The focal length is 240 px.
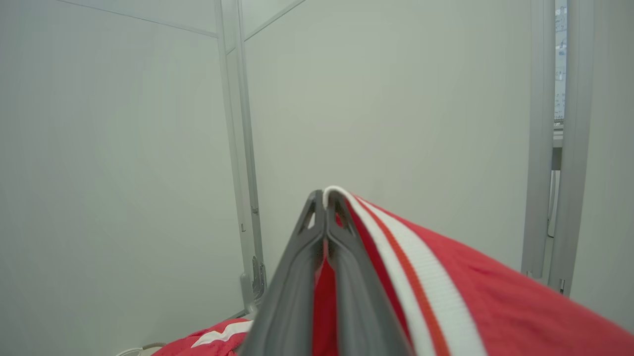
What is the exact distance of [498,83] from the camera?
46.2 centimetres

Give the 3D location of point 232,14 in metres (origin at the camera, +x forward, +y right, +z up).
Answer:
(0.896, -0.313, 0.609)

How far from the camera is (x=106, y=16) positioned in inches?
26.29

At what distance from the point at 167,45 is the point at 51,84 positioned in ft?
1.101

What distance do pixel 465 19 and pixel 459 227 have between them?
435 mm

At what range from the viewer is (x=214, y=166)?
93.5 cm

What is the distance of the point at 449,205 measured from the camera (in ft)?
1.794

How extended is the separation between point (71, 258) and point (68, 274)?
0.150ft

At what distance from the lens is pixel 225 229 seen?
980mm

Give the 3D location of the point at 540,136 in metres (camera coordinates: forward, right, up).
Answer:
(0.428, 0.404, 0.074)

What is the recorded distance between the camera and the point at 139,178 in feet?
2.495

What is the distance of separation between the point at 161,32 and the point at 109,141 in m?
0.389

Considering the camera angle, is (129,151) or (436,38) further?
(129,151)

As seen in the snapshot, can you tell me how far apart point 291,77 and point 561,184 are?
739 millimetres

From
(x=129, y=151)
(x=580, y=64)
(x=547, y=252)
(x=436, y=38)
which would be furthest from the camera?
(x=129, y=151)

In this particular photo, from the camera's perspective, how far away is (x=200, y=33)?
2.846 feet

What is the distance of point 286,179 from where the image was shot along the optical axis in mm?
919

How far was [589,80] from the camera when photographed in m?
0.373

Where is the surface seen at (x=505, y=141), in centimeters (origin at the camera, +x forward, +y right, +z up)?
(46.6, 36.6, 7.0)

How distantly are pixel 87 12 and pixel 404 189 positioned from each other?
982 millimetres

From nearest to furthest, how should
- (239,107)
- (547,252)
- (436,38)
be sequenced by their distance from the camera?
(547,252)
(436,38)
(239,107)

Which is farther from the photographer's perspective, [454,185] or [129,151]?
[129,151]

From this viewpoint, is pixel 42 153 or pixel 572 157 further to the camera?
pixel 42 153
